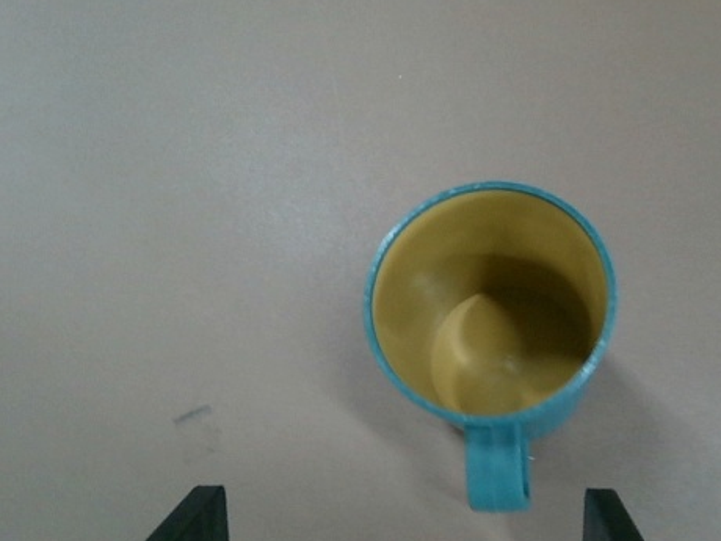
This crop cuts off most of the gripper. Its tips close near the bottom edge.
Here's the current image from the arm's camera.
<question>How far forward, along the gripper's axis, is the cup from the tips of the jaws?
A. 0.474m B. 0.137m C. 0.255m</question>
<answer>B. 0.137m</answer>
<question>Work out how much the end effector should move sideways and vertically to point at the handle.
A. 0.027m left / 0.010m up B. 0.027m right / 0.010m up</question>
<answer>B. 0.027m right / 0.010m up</answer>
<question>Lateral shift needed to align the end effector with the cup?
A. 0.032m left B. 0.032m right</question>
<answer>B. 0.032m right</answer>
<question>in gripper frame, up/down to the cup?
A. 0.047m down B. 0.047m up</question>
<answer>B. 0.047m up</answer>
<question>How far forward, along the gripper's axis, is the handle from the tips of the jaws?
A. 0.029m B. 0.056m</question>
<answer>A. 0.029m</answer>
